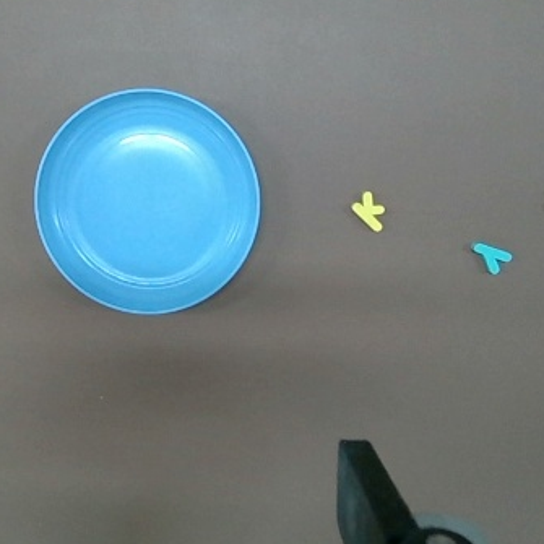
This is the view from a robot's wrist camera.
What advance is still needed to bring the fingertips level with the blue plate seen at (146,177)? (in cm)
That'd be 40.7 centimetres.

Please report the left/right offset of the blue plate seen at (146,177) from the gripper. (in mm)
That's 32 millimetres to the left.

